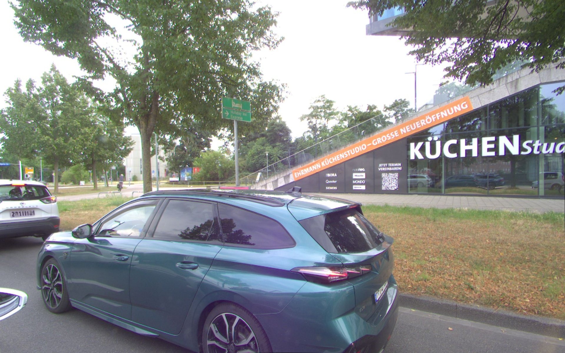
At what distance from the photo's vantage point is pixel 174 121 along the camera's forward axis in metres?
9.62

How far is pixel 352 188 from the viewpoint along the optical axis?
19.4 m

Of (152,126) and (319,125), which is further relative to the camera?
(319,125)

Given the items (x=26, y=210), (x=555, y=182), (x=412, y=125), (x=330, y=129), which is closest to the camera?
(x=26, y=210)

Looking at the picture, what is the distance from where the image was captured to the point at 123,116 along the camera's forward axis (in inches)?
359

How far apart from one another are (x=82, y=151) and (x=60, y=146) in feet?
15.9

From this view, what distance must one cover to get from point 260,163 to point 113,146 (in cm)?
2293

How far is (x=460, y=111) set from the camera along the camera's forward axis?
1571cm

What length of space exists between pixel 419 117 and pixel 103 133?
111 ft

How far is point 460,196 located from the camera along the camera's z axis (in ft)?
51.8

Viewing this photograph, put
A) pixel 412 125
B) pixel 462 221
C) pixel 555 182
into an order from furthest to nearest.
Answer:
pixel 555 182, pixel 412 125, pixel 462 221

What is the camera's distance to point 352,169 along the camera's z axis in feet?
63.5

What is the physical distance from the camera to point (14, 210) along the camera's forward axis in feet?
21.7

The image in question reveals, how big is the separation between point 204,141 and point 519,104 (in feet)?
169

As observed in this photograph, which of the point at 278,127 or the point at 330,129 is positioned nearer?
the point at 330,129

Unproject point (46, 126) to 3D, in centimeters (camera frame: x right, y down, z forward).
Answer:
(-2098, -476, 2563)

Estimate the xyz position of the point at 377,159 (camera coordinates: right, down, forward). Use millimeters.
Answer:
(6034, -1361, 18343)

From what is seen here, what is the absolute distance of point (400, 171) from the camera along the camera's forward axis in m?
17.6

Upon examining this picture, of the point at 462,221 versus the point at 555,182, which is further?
the point at 555,182

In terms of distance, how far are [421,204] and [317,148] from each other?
35289 millimetres

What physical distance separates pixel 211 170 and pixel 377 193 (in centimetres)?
3830

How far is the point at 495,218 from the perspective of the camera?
851cm

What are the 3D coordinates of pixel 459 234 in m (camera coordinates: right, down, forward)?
(4.12, 1.19, 6.74)
